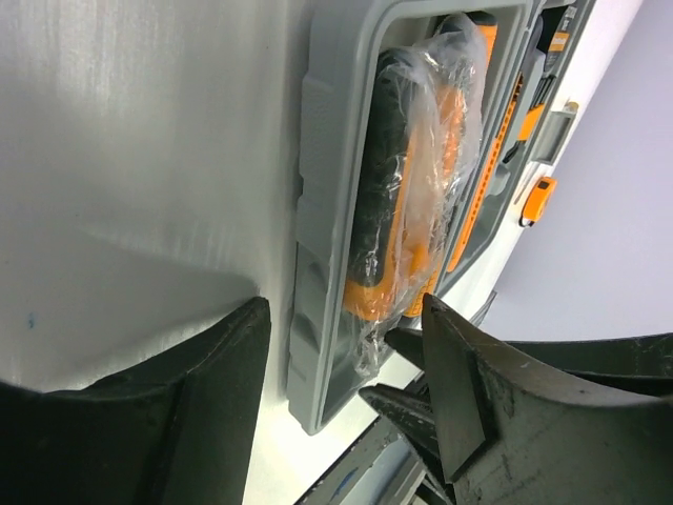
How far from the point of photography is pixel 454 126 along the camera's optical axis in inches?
5.53

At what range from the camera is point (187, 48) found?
85mm

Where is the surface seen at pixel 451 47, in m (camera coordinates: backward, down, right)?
(-0.131, -0.066, 0.035)

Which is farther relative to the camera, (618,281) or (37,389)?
(618,281)

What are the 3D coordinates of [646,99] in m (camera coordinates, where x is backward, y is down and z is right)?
(-0.632, -0.239, 0.474)

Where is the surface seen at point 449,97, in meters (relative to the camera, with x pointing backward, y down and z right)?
(-0.134, -0.051, 0.035)

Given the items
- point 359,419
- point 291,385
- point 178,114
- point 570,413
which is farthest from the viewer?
point 359,419

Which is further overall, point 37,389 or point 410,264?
point 410,264

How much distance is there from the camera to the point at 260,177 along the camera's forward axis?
4.77 inches

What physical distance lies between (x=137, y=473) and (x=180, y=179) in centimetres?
6.4

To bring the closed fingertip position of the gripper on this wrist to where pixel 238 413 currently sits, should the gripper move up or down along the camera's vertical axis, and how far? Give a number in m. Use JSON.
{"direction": "down", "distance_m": 0.022}

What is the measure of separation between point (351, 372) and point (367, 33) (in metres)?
0.179

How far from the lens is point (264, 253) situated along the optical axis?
14.1 cm

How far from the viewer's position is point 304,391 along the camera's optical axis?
7.48 inches

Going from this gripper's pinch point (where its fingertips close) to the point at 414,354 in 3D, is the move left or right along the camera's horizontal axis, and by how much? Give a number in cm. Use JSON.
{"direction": "right", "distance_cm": 3.4}

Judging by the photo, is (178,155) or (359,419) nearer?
(178,155)

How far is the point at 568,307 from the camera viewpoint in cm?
77.8

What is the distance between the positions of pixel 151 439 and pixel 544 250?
0.828 meters

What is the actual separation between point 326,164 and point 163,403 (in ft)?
0.248

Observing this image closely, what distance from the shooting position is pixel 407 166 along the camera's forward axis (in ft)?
0.417

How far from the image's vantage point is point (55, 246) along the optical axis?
8.3 cm

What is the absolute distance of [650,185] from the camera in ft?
2.156

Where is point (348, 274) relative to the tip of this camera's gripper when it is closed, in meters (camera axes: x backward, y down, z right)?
(-0.004, -0.011, 0.002)

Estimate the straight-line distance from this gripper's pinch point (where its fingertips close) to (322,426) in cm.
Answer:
9.4

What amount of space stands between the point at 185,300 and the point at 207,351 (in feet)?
0.110

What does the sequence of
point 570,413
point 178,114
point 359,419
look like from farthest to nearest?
1. point 359,419
2. point 178,114
3. point 570,413

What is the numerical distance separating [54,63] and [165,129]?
0.024 m
